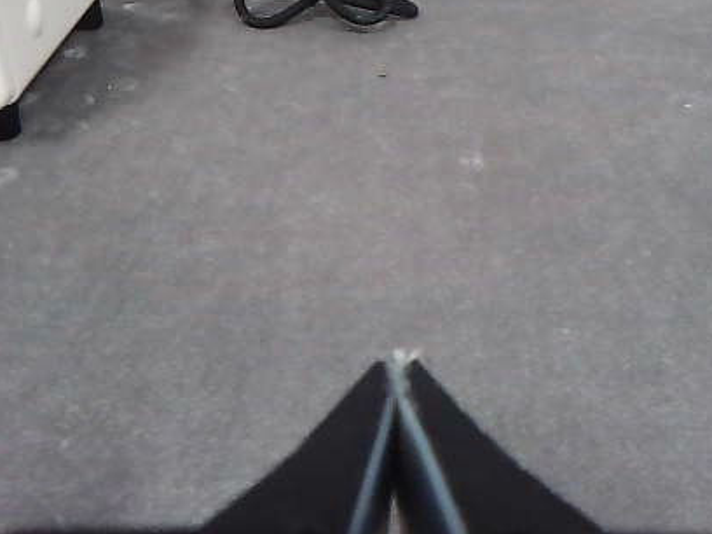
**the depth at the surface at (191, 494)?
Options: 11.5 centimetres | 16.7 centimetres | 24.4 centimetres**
24.4 centimetres

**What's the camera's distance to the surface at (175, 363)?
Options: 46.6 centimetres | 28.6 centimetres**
28.6 centimetres

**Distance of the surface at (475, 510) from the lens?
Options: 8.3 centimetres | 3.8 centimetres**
8.3 centimetres

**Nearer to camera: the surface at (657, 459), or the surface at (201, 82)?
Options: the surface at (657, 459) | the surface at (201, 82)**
the surface at (657, 459)

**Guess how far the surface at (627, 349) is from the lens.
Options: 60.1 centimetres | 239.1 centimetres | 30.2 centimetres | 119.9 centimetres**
30.2 centimetres

